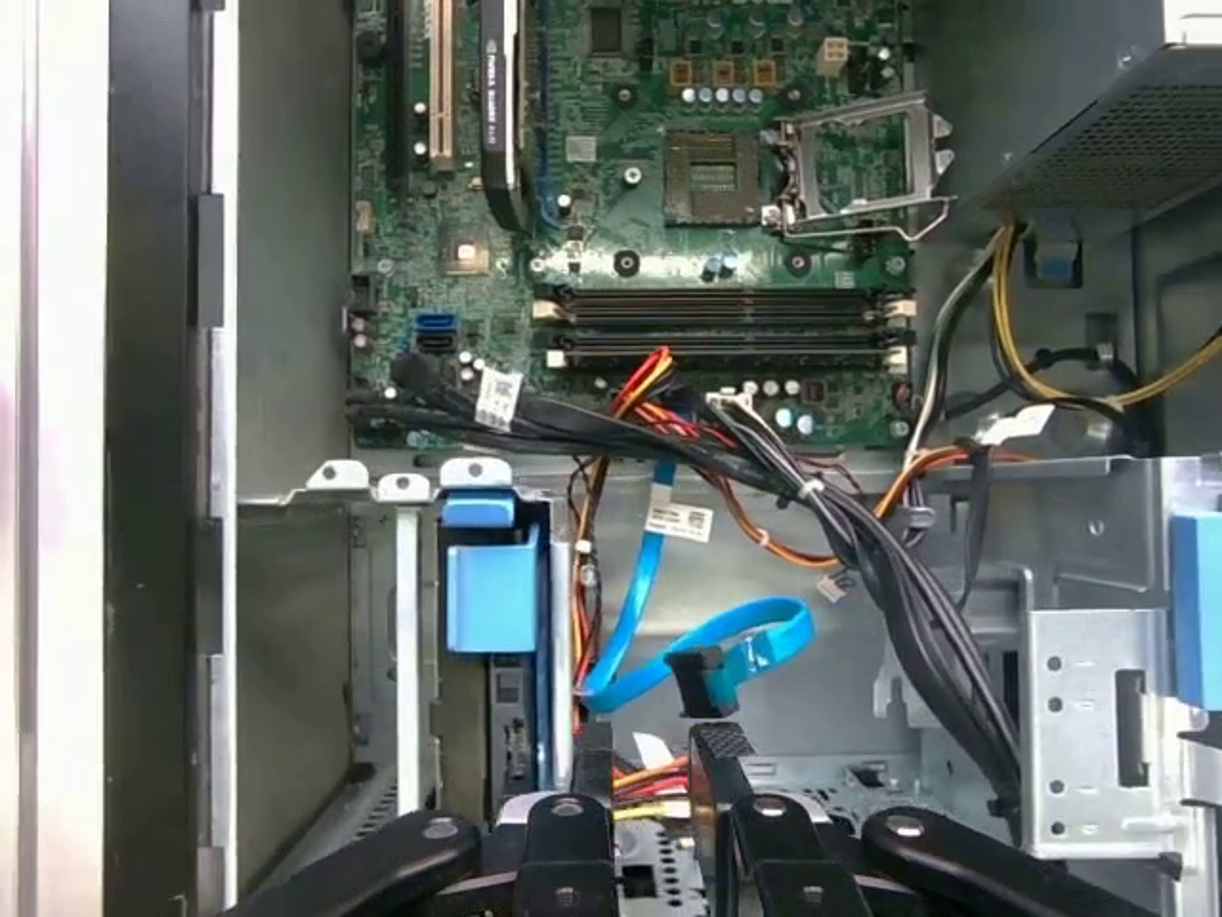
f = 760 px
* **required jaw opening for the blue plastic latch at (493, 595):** 2 centimeters
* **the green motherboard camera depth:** 33 centimeters
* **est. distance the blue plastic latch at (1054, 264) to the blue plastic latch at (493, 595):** 30 centimeters
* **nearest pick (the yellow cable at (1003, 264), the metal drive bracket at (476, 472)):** The metal drive bracket
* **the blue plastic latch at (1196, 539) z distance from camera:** 18 centimeters
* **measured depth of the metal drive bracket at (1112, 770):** 18 centimeters
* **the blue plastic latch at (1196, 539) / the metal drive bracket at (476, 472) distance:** 17 centimeters
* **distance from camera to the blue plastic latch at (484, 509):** 18 centimeters
